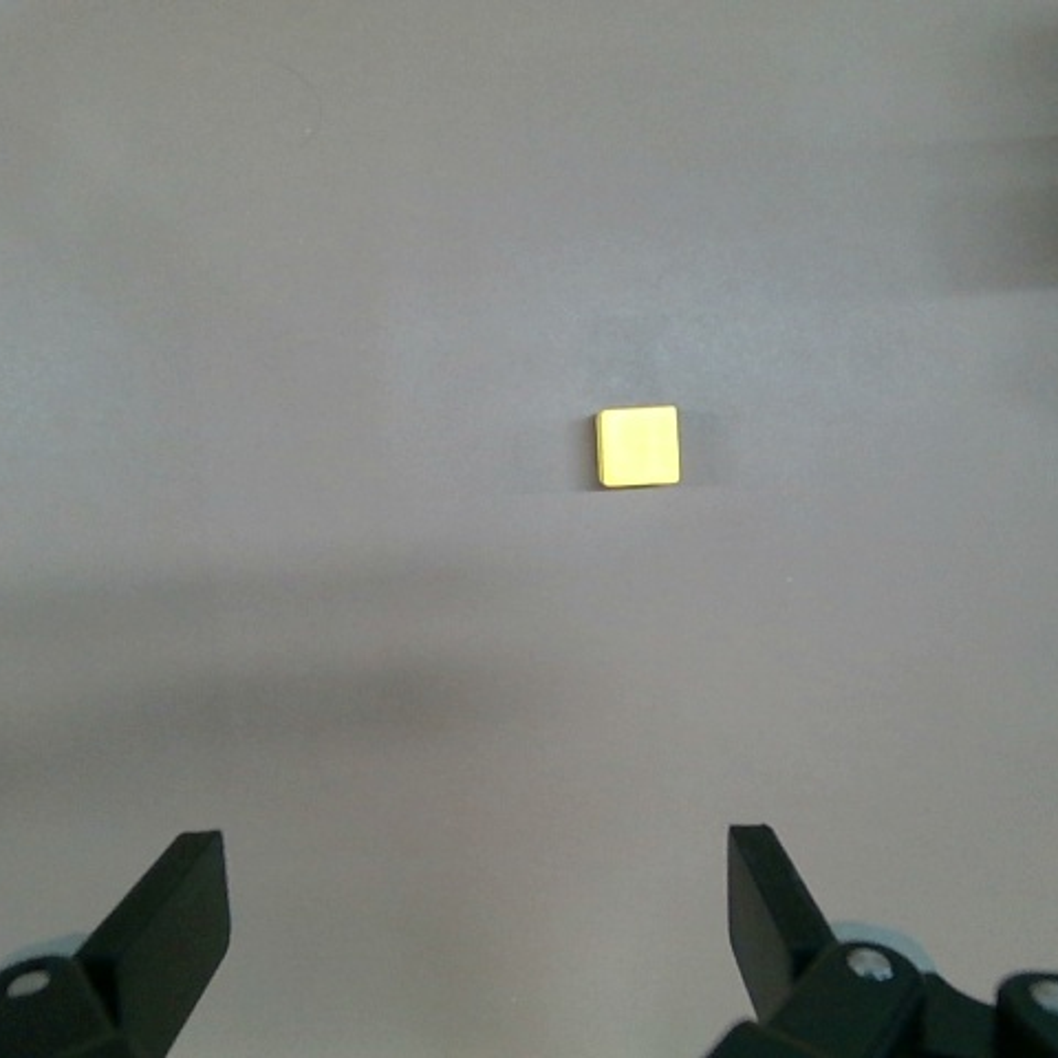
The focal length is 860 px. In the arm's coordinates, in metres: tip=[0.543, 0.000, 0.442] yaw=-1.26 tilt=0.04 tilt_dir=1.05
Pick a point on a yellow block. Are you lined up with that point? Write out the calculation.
Yellow block: at (640, 439)
Spot straight below the gripper: (529, 562)
Gap right in the image ≈ 0.073 m
Gap up in the image ≈ 0.085 m
Image right, in the arm's axes = (cos(yaw), sin(yaw)) = (cos(-1.26), sin(-1.26)) = (0.306, -0.952)
Image up, in the arm's axes = (-sin(yaw), cos(yaw)) = (0.952, 0.306)
Move = gap right × image right + gap up × image up = 0.073 × (0.306, -0.952) + 0.085 × (0.952, 0.306) = (0.103, -0.043) m
Goal = tip + move = (0.543, 0.000) + (0.103, -0.043) = (0.646, -0.043) m
Length of the move = √(0.103² + (-0.043)²) = 0.112 m
Lined up (within 0.02 m)? 0.112 ≥ 0.02, so no
